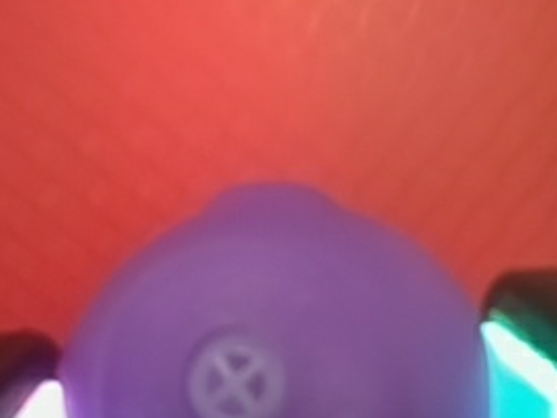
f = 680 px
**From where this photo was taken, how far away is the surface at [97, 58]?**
14.3 cm

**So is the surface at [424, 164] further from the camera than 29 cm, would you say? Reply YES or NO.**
NO

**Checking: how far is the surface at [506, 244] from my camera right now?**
15.4 cm

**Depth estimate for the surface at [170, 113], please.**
14.5 cm

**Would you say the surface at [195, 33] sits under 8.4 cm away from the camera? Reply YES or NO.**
NO

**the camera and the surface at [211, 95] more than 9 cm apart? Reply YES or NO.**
YES

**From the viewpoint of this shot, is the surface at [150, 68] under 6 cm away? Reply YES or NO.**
NO

